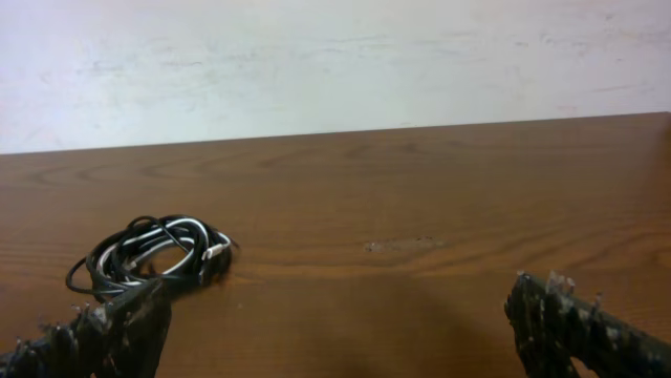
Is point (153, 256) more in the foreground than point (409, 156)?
Yes.
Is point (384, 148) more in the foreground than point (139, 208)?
No.
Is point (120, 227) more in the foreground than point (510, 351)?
No.
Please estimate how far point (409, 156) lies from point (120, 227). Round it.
About 0.40 m.
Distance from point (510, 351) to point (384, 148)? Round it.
About 0.35 m.
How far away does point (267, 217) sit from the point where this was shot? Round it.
About 0.41 m.
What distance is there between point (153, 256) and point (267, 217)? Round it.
About 0.13 m.
